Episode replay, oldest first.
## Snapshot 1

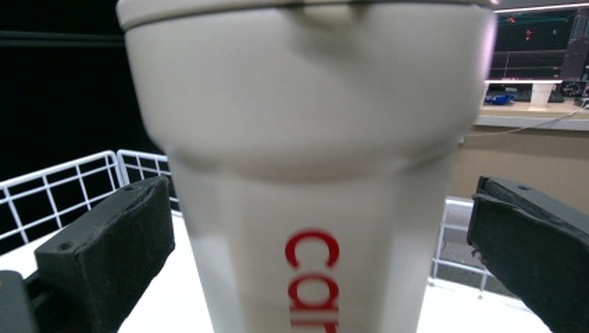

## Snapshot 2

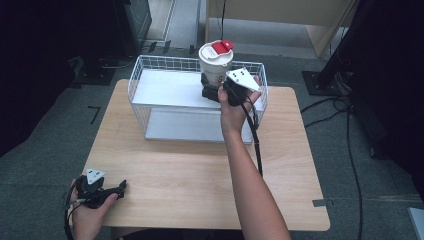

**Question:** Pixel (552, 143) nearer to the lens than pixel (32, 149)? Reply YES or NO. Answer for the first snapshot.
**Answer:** NO

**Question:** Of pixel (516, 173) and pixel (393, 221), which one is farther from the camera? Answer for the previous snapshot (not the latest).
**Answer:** Pixel (516, 173)

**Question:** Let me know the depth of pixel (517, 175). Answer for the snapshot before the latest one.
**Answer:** 1263 millimetres

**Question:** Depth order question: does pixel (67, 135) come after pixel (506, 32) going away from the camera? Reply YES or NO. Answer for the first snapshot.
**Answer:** NO

